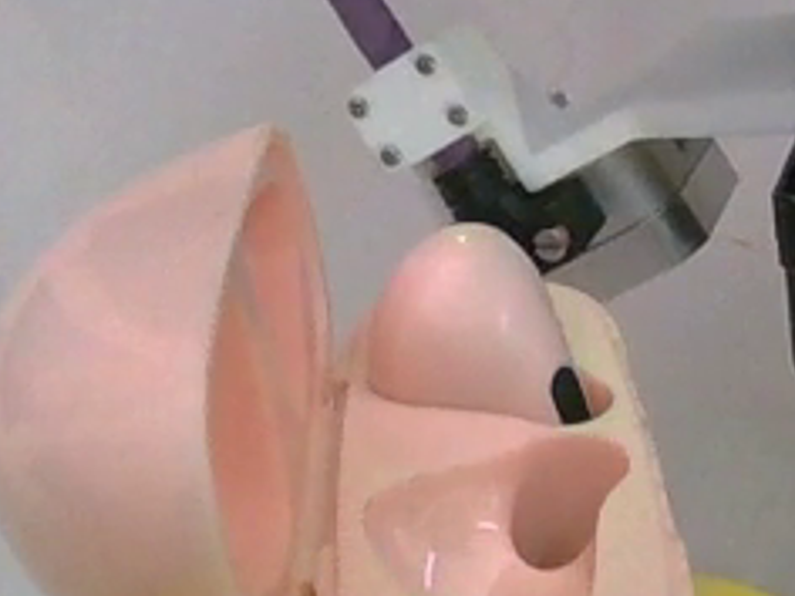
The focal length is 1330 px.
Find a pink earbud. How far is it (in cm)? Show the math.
Position in the image: (466, 321)
Edge pixels: (379, 306), (560, 331)
Span in the image = sqrt((560 - 379)**2 + (331 - 306)**2) = 183 px
Physical span ~ 1.2 cm
Depth = focal length * physical span / span in the image = 1330 * 1.2 / 183 = 8.7 cm
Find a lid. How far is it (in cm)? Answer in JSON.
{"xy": [156, 412], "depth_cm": 6.1}
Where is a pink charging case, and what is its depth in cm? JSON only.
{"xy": [203, 479], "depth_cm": 6.0}
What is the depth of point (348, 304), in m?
0.338
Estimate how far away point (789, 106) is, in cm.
18.2
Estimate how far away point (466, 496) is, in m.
0.077
